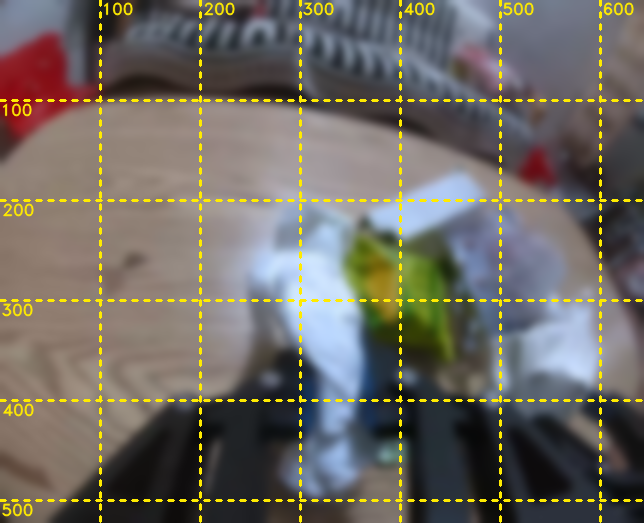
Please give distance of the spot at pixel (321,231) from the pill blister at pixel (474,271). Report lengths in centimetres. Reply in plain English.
Straight-line distance, the spot at pixel (321,231) to the pill blister at pixel (474,271): 10.6 cm.

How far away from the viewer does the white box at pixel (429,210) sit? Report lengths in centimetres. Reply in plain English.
The depth of the white box at pixel (429,210) is 20.0 cm.

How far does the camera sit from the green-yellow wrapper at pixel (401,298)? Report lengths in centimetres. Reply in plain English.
Measured from the camera, the green-yellow wrapper at pixel (401,298) is 14.9 cm away.

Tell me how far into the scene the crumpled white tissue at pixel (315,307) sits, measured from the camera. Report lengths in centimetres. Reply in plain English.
Along the camera's viewing axis, the crumpled white tissue at pixel (315,307) is 9.0 cm out.

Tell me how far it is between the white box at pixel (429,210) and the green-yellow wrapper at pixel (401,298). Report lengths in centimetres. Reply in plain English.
The direct distance between the white box at pixel (429,210) and the green-yellow wrapper at pixel (401,298) works out to 8.7 cm.

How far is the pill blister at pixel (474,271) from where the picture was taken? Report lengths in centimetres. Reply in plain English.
The pill blister at pixel (474,271) has a depth from the camera of 16.0 cm.

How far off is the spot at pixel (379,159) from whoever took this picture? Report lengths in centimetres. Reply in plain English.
From the lens, the spot at pixel (379,159) is about 32.1 cm away.

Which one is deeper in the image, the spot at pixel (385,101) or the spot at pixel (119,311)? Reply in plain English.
Comparing the spot at pixel (119,311) with the spot at pixel (385,101), the object at greater depth is the spot at pixel (385,101).

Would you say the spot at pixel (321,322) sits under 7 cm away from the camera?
Nope

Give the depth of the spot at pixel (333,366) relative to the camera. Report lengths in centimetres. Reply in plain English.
The distance from the camera to the spot at pixel (333,366) is 8.1 cm.

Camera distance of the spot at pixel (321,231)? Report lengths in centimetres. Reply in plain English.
By my estimate, the spot at pixel (321,231) is 12.6 cm from the camera.

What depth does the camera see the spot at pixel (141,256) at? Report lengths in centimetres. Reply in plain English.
Looking through the camera, the spot at pixel (141,256) is about 16.5 cm away.

